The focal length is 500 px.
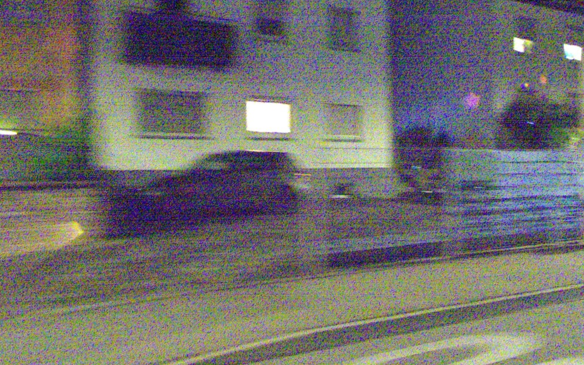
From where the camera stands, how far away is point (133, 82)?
1326 cm

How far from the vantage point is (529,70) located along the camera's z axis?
20.3 metres

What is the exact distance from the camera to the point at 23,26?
41.5 ft

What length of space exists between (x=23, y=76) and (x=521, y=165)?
496 inches

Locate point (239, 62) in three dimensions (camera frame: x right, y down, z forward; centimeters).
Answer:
(-153, -337, 1456)

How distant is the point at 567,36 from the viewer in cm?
2149

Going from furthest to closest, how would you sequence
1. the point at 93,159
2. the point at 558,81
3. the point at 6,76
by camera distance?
the point at 558,81 > the point at 6,76 > the point at 93,159

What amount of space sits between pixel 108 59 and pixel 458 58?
46.6ft

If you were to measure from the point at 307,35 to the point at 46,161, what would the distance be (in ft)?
30.9

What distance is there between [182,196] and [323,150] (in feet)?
20.1

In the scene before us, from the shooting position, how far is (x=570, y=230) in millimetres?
9496

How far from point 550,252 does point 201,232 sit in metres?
5.56

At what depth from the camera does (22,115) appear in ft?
45.4

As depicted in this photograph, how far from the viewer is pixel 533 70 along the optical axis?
20346 millimetres

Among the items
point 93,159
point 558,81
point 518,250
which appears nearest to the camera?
point 518,250

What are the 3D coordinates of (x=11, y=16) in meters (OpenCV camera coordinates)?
(-7.10, -4.06, 12.74)

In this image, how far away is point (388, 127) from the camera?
1707cm

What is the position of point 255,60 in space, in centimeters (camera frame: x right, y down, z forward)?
(-109, -349, 1478)

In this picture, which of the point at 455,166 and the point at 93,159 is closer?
the point at 455,166

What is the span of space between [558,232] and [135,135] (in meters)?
10.2

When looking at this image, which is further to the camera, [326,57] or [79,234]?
[326,57]

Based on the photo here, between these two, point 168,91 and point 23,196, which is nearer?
point 23,196

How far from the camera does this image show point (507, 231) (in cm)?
869
